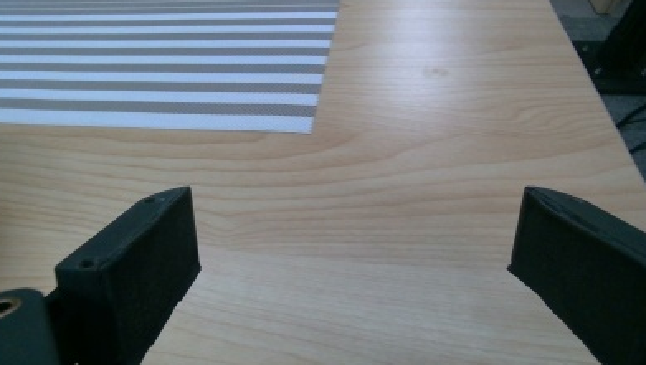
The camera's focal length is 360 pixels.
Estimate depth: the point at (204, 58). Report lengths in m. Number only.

0.281

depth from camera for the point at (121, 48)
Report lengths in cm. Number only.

29.9

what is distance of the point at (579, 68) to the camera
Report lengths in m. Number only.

0.241

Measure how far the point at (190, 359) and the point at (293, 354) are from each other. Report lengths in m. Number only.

0.042

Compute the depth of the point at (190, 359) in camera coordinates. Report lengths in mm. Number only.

147

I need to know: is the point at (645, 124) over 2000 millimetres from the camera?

Nope

